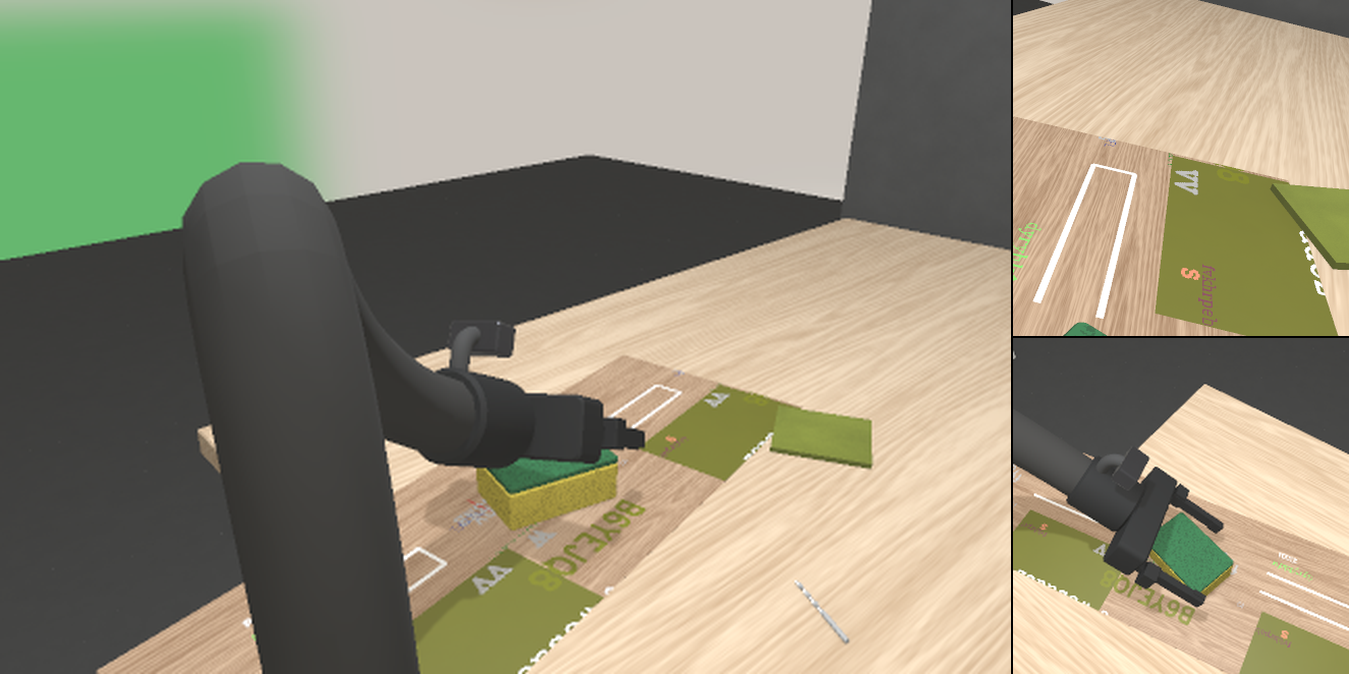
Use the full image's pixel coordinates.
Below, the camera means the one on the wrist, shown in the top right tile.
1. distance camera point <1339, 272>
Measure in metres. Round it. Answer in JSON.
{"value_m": 0.30}
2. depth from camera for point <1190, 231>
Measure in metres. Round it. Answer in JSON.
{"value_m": 0.29}
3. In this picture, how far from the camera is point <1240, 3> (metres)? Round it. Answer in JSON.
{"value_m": 1.04}
